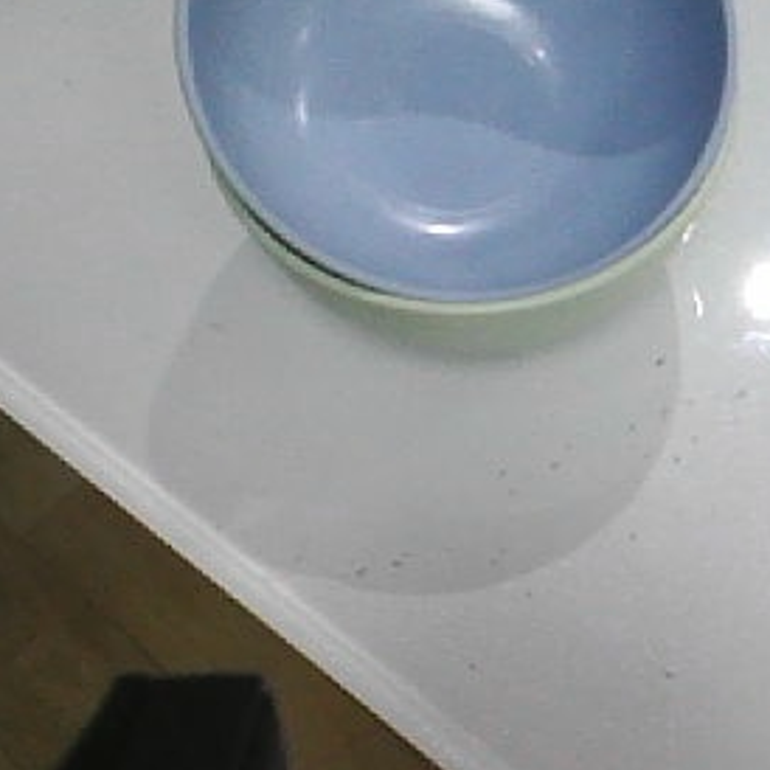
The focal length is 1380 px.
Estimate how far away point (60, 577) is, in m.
1.215
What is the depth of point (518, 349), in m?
0.377
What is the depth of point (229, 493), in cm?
35.8
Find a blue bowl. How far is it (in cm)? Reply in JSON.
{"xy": [453, 15], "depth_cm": 39.1}
